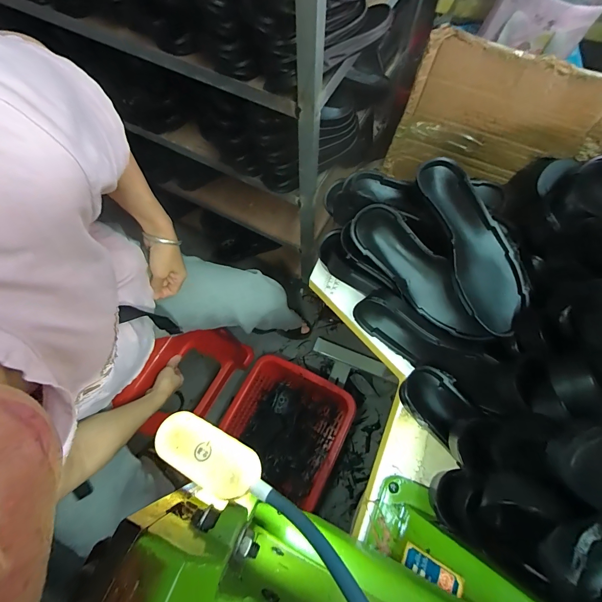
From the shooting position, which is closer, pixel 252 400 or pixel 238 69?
pixel 238 69

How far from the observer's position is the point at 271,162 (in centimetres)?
68.0

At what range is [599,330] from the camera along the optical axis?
349 mm

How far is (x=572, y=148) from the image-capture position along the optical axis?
0.479 metres

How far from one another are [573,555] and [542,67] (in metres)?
0.545

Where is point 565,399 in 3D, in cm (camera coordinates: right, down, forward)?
(27.2, 10.2, 33.3)

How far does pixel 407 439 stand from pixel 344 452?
0.673m

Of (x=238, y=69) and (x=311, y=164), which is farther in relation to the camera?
(x=311, y=164)

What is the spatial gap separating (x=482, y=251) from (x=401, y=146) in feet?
0.808

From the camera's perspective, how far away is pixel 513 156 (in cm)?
51.7

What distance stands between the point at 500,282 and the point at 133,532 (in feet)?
1.577

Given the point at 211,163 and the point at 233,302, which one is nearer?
the point at 233,302

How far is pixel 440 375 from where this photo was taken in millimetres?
476

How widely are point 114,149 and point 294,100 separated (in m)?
0.358

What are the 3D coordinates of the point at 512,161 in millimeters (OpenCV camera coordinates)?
(342, -226, 524)

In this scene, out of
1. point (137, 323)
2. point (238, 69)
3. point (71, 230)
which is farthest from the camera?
point (238, 69)

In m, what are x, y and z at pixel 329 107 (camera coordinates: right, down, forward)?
(0.065, -0.446, 0.746)

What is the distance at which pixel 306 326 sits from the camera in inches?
47.14

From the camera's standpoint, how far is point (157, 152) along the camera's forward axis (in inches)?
34.58

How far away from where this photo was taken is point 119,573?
139 mm

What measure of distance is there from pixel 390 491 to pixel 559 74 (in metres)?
0.592

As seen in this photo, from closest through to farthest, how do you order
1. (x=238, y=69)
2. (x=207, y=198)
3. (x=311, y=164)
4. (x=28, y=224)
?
(x=28, y=224)
(x=238, y=69)
(x=311, y=164)
(x=207, y=198)

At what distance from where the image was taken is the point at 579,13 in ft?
1.935
